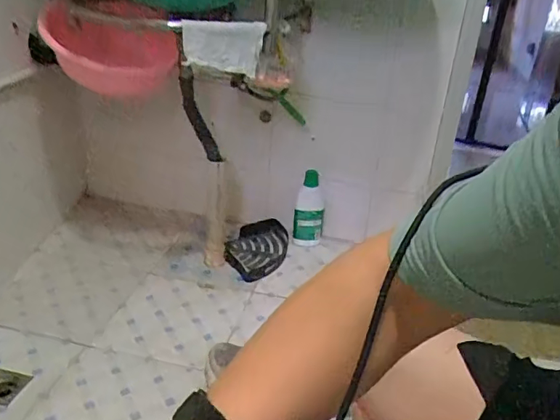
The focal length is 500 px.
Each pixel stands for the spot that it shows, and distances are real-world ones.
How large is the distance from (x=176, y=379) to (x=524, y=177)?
3.079ft

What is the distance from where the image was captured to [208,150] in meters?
1.324

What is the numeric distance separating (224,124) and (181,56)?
0.289 meters

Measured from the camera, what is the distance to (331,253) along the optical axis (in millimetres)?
1528

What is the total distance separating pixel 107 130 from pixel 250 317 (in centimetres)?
63.1

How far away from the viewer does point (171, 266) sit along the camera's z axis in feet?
4.441

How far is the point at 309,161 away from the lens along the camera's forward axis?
1.356 metres

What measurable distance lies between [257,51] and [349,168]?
511mm

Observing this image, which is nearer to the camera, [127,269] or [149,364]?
[149,364]

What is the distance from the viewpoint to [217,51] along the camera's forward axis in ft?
3.195

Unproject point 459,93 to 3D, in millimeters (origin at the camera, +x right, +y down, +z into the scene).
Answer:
(508, -330, 1403)

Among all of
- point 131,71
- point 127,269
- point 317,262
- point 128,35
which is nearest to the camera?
point 128,35

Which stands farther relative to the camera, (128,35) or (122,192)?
(122,192)

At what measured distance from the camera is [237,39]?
0.964 meters

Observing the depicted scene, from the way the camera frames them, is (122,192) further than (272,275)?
Yes

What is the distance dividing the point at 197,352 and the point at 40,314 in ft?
1.263

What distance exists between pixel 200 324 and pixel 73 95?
659 mm

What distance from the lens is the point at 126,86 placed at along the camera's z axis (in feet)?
3.956

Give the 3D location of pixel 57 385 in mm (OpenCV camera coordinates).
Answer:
(-449, 355, 1049)

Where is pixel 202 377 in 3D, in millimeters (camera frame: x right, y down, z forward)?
(-162, 351, 1068)

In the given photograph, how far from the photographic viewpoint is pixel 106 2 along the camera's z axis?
3.251 feet

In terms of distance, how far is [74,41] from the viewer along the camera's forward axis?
110.6 cm

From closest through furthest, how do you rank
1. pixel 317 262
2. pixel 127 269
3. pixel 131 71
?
pixel 131 71
pixel 127 269
pixel 317 262
